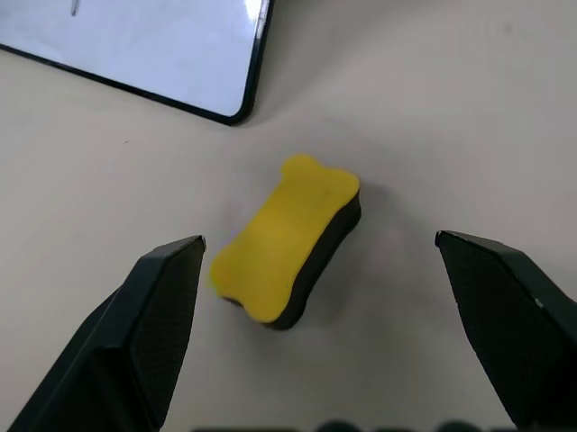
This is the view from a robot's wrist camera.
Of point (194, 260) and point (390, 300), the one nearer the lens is point (194, 260).
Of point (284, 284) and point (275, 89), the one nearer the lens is point (284, 284).
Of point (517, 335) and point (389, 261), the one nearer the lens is point (517, 335).
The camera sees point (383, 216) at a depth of 0.149 m.
